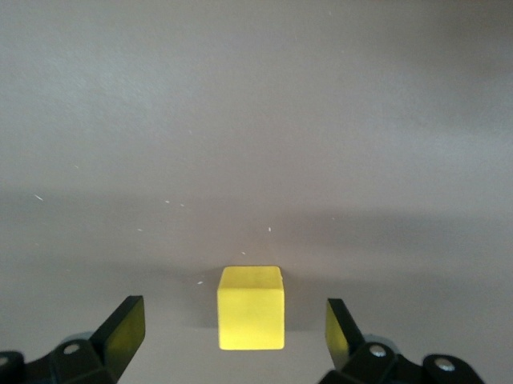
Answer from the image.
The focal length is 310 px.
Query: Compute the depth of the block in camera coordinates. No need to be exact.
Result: Along the camera's viewing axis, the block is 23 centimetres out.
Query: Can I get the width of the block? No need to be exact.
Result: The estimated width of the block is 5 centimetres.
